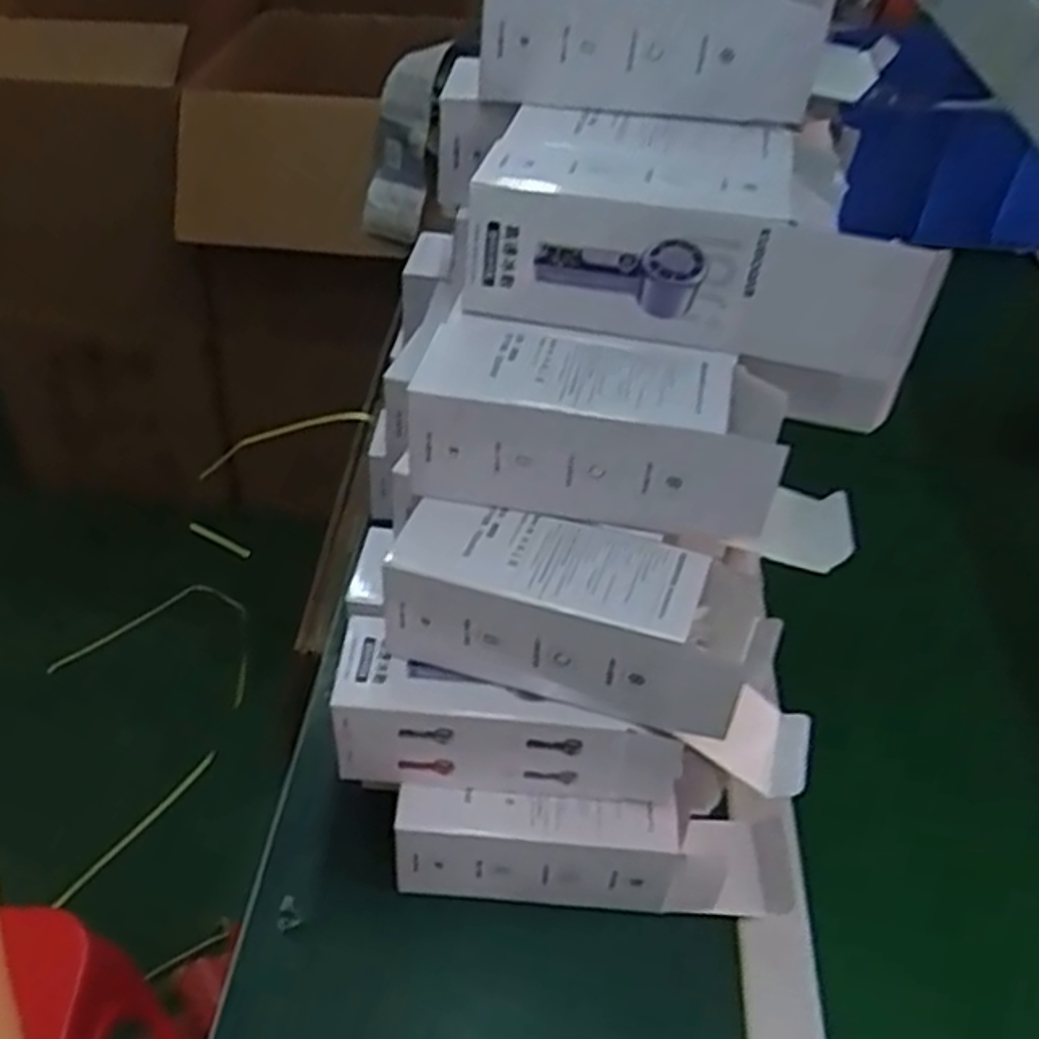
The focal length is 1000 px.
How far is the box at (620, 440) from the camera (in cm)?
55.5
